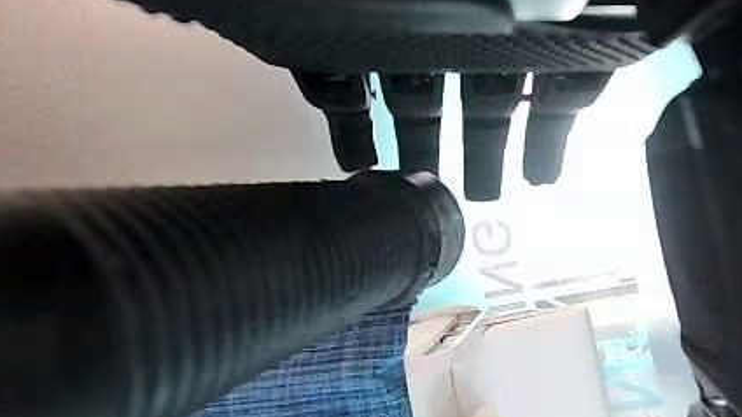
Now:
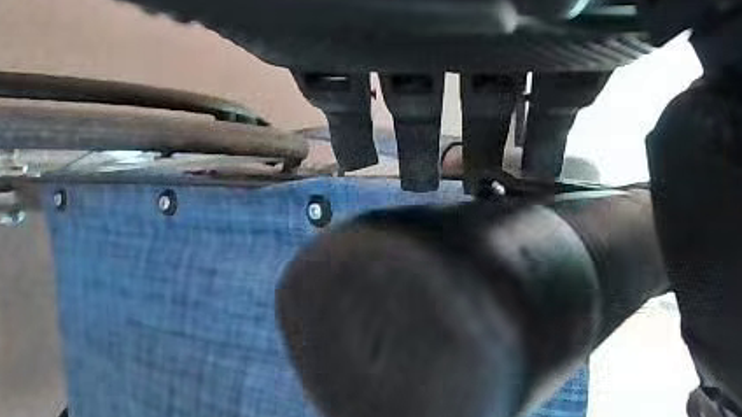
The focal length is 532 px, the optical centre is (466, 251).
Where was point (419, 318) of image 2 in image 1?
moved
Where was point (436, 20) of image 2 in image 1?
on the gripper
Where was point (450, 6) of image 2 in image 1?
on the gripper
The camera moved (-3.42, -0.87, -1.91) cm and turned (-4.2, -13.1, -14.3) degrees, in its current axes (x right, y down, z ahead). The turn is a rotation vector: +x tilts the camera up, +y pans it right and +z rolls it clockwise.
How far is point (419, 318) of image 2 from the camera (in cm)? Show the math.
Same point in image 1: it moved, so can't triangulate
Estimated depth: about 5.3 cm
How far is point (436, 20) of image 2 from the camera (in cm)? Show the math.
Same point in image 1: it moves with the camera, so can't triangulate
Estimated depth: about 6.0 cm
